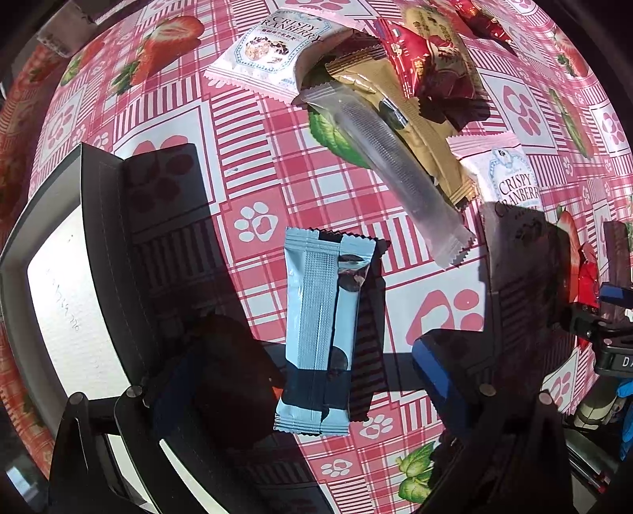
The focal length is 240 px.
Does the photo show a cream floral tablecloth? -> no
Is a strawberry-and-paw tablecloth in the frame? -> yes
